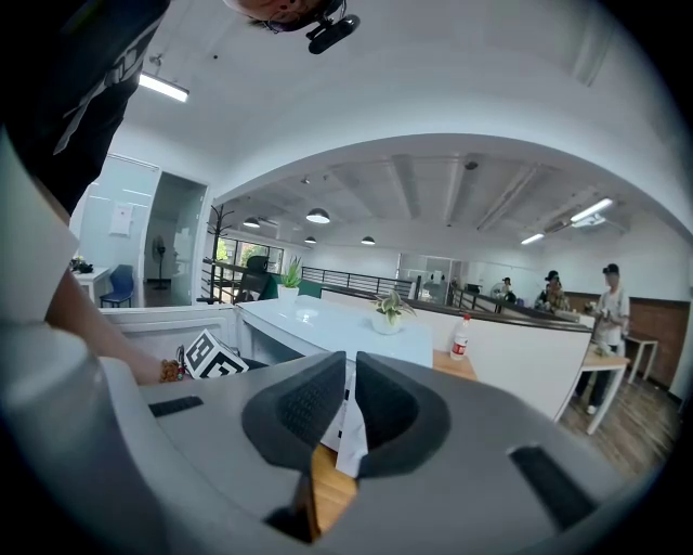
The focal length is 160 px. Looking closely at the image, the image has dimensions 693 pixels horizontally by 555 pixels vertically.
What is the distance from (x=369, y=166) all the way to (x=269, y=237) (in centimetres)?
408.5

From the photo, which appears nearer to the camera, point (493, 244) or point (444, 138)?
point (444, 138)

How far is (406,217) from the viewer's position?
5.686m

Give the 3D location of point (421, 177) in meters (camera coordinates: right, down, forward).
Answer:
(1.710, -2.314, 3.386)

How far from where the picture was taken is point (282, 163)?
1.509 metres

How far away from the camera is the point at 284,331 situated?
28.0 centimetres

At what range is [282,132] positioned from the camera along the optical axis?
1.608 meters

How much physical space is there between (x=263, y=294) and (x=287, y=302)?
1.128m

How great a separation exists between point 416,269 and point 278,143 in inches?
226.33

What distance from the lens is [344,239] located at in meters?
6.419

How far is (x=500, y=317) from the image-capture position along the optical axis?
67.5 cm

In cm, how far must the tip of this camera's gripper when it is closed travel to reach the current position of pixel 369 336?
19.8

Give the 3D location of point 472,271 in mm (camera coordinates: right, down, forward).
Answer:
(4234, -99, 4883)

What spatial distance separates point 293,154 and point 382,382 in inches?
77.93

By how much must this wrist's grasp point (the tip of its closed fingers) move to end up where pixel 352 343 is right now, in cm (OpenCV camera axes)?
(1.1, 6.0, 15.1)

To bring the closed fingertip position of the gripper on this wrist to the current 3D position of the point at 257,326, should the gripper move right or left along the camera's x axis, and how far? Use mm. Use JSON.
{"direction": "left", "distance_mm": 196}

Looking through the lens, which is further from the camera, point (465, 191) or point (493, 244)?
point (493, 244)

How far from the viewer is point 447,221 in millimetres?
5197

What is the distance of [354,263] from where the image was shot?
21.307ft

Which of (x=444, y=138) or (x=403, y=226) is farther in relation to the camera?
(x=403, y=226)

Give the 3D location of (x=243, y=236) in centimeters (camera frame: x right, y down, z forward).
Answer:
(-372.2, -131.0, 505.4)

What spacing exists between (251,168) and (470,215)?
578.2 centimetres

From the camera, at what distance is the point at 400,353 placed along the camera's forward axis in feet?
0.770

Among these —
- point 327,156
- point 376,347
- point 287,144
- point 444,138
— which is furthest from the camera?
point 287,144

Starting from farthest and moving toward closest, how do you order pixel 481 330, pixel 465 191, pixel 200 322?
pixel 465 191
pixel 481 330
pixel 200 322

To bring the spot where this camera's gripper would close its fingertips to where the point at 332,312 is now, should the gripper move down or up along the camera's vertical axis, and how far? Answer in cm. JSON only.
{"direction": "down", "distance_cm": 4.4}

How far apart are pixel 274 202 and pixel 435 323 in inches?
225.53
